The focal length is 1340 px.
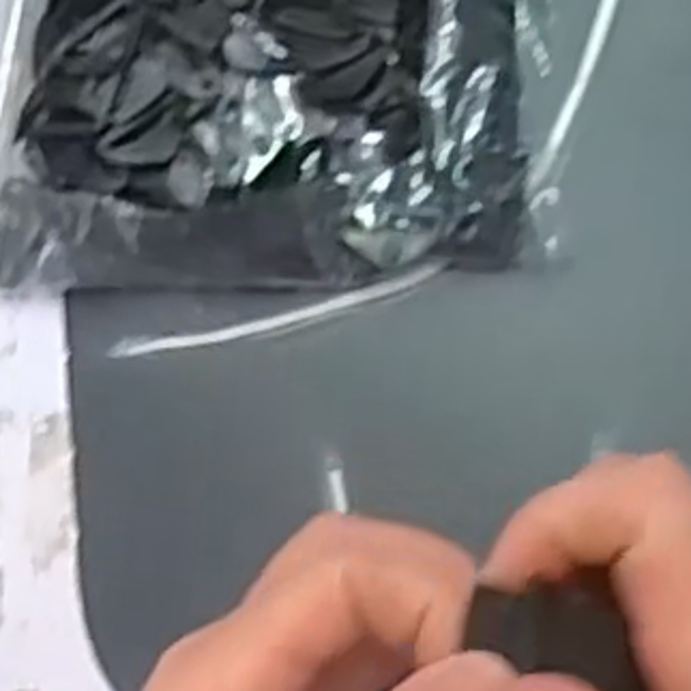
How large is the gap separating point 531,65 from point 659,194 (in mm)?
54

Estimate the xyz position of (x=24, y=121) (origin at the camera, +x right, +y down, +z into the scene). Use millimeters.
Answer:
(-97, -68, 408)

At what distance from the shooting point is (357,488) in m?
0.40

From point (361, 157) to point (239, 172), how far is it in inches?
1.51

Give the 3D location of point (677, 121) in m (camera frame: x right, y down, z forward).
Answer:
(0.098, -0.066, 0.403)

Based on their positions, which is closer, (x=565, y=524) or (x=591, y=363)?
(x=565, y=524)

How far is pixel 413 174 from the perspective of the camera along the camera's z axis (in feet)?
1.27

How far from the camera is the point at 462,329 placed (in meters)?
0.40

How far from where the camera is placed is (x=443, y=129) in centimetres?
38.6

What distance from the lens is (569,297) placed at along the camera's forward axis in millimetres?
403

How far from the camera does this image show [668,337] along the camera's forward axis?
398 mm

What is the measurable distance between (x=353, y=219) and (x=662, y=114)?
0.320 feet

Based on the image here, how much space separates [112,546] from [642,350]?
0.17m

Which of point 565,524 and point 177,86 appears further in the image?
point 177,86

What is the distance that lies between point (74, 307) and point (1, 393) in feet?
0.12

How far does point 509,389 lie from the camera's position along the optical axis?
40.3cm

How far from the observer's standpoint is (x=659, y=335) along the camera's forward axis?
1.307 feet

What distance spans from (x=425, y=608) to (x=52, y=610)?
187mm

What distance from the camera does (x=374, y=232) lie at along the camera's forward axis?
39.5cm

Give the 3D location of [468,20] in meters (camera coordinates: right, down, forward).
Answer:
(0.035, -0.093, 0.392)
